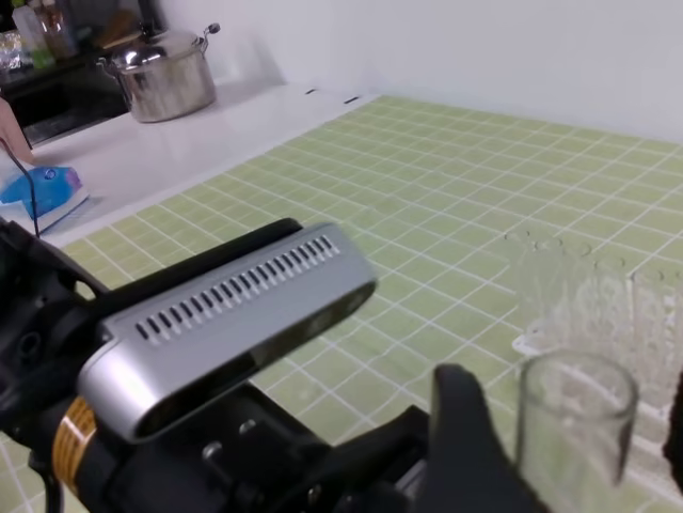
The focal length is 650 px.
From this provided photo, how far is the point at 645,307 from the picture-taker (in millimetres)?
522

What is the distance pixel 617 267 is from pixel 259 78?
110.9cm

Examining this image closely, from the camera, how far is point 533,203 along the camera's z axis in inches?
27.88

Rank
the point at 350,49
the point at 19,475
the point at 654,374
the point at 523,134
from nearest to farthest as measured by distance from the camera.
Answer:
1. the point at 654,374
2. the point at 19,475
3. the point at 523,134
4. the point at 350,49

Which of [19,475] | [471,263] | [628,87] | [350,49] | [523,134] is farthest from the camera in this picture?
[350,49]

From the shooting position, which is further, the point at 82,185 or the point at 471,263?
the point at 82,185

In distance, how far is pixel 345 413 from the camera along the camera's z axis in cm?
49.0

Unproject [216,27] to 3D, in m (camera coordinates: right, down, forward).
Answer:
(-0.262, -0.566, 1.499)

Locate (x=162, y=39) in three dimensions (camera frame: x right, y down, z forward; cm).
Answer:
(-35.0, -49.2, 136.8)

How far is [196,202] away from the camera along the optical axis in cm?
90.5

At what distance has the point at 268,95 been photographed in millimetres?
1359

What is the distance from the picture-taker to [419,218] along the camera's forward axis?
73.0 centimetres

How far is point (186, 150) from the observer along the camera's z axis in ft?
3.835

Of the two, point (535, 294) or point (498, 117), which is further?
point (498, 117)

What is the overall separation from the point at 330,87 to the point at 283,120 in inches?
6.09

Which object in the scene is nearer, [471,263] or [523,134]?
[471,263]

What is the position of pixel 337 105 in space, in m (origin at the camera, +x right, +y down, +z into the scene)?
(0.014, -0.309, 1.190)

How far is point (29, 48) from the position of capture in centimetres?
185.3

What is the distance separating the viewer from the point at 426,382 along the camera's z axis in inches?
19.71

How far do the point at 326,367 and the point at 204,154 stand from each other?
2.244 ft

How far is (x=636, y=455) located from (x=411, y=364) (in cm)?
18.9

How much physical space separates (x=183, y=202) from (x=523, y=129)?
48.0 cm

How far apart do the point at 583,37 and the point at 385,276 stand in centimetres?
41.6
